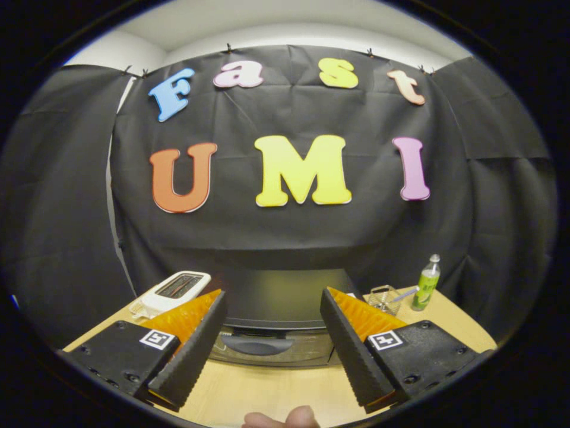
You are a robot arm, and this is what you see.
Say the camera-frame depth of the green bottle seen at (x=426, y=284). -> 38.7 cm
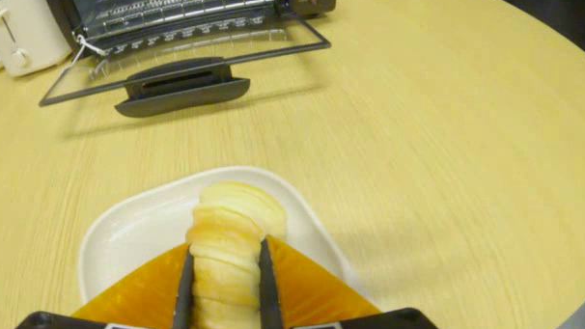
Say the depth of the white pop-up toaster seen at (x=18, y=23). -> 24.0 cm
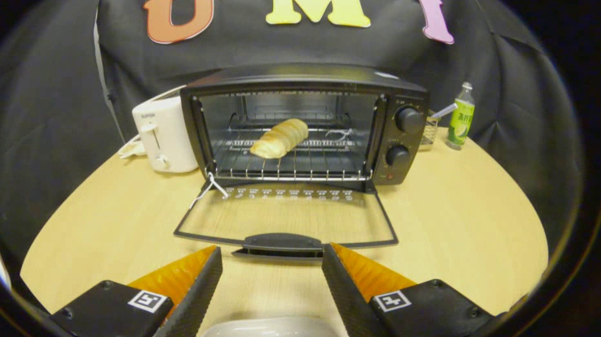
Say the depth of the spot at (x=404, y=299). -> 6.3 cm
